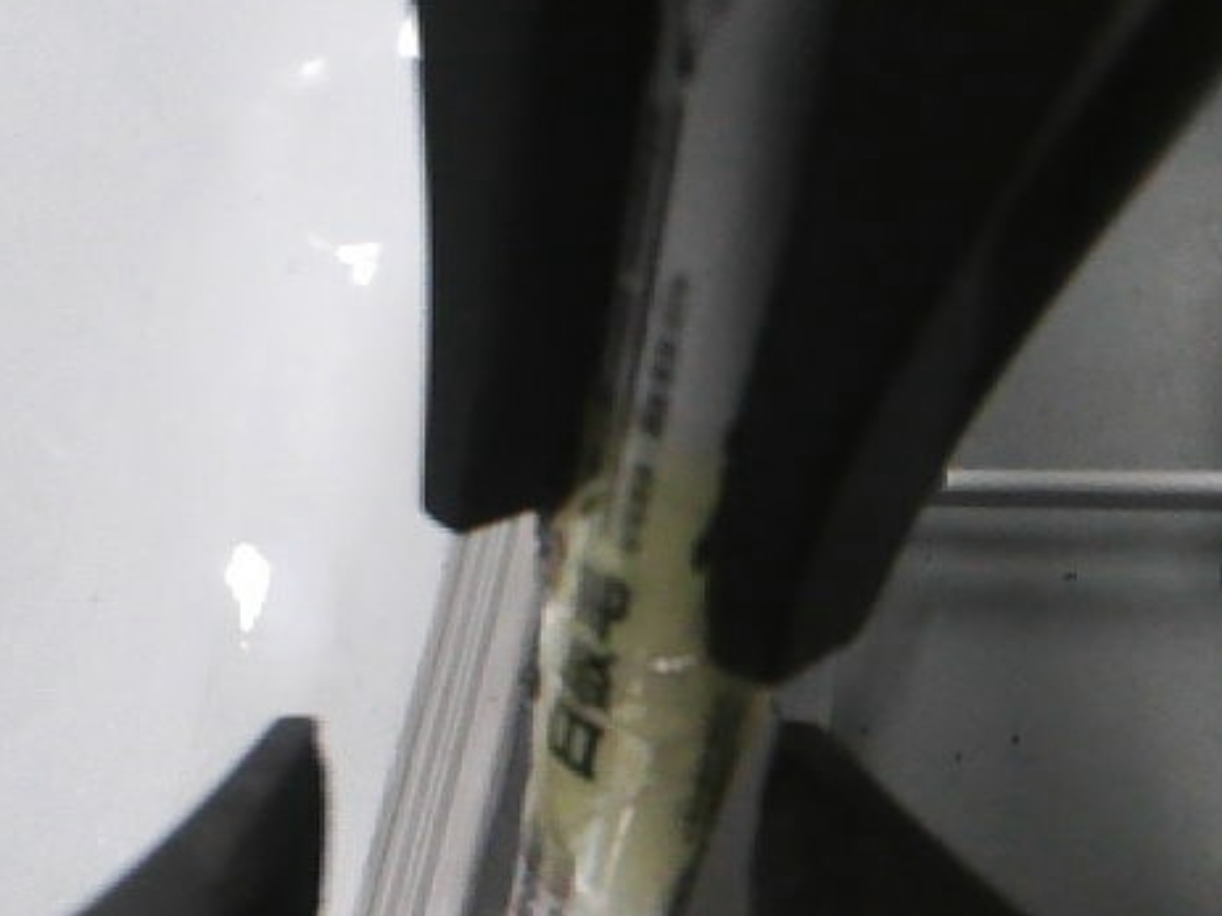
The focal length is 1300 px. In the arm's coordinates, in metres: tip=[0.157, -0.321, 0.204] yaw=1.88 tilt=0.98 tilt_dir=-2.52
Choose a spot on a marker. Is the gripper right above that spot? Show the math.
Marker: at (608, 764)
Spot straight below the gripper: (538, 814)
Gap right in the picture ≈ 0.012 m
Gap up in the picture ≈ -0.002 m
Picture right, in the arm's axes = (cos(yaw), sin(yaw)) = (cos(1.88), sin(1.88)) = (-0.304, 0.953)
Picture up, in the arm's axes = (-sin(yaw), cos(yaw)) = (-0.953, -0.304)
Move = gap right × picture right + gap up × picture up = 0.012 × (-0.304, 0.953) + (-0.002) × (-0.953, -0.304) = (-0.002, 0.012) m
New position = tip + move = (0.157, -0.321) + (-0.002, 0.012) = (0.155, -0.309) m
Length of the move = √((-0.002)² + 0.012²) = 0.012 m
Lined up (within 0.02 m)? 0.012 < 0.02, so yes
